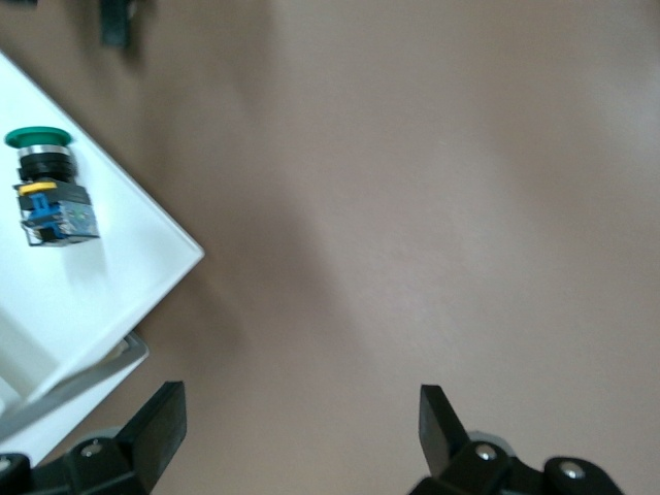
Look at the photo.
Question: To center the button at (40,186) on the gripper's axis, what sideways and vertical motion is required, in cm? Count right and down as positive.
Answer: (-17.8, -8.9)

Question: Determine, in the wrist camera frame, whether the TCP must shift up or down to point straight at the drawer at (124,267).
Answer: up

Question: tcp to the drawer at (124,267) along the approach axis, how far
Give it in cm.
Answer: 14.2

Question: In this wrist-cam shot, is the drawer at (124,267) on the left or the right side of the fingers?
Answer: left

